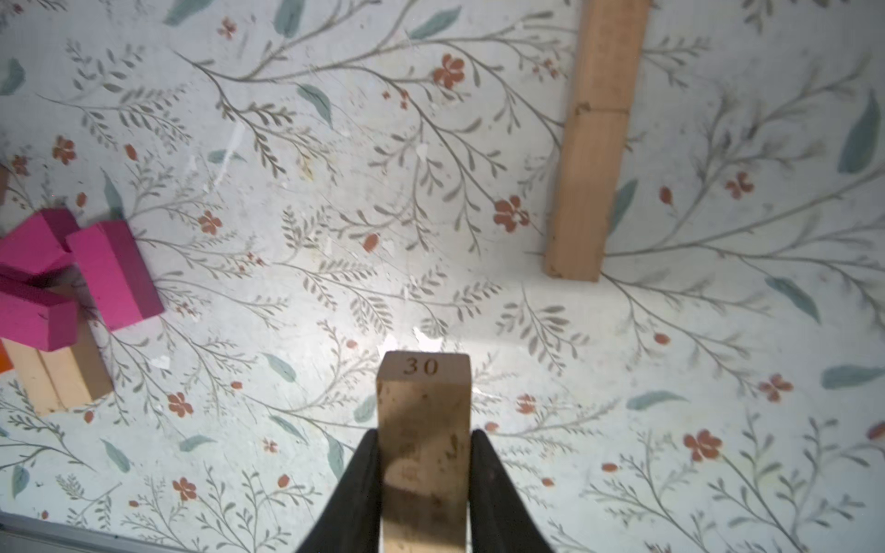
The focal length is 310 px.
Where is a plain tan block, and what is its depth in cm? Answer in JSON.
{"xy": [422, 383], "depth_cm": 7.8}
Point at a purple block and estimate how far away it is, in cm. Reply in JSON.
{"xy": [103, 246], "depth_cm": 18.7}
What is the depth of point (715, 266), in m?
0.160
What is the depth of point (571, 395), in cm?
18.0
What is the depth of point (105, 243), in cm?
18.6
